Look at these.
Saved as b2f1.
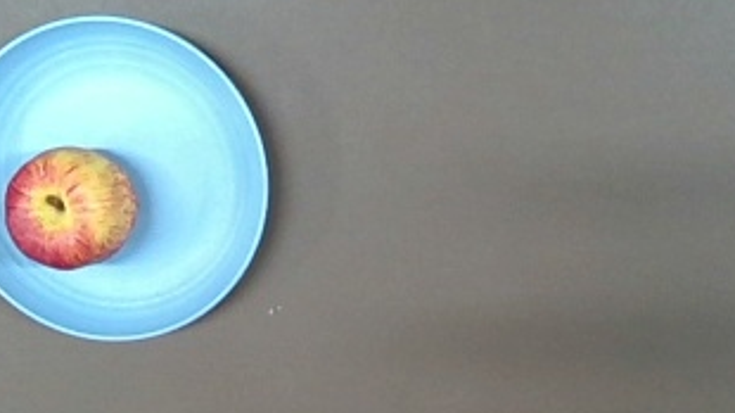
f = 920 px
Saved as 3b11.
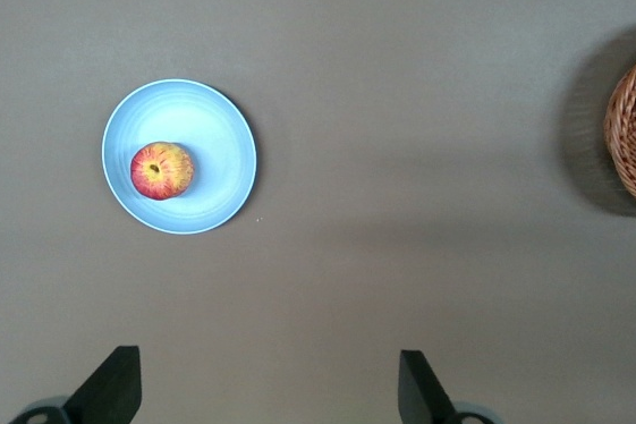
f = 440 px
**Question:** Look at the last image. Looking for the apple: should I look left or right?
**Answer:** Left

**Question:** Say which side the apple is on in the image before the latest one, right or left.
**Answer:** Left

